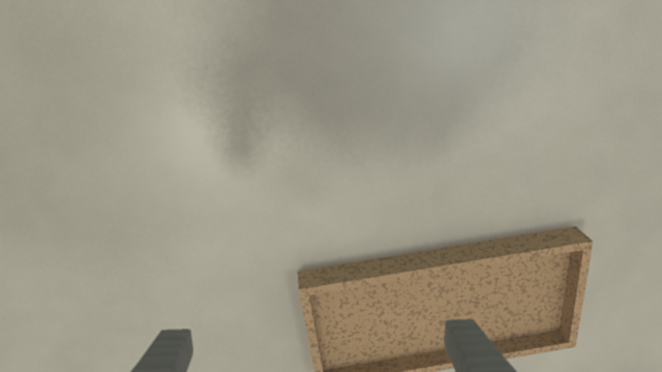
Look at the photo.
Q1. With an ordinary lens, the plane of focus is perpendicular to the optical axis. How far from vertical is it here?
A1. 63 degrees

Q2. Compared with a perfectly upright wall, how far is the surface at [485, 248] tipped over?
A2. 0 degrees

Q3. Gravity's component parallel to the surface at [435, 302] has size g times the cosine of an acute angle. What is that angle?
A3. 90 degrees

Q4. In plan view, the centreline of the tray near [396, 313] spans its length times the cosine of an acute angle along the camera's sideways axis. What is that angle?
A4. 7 degrees

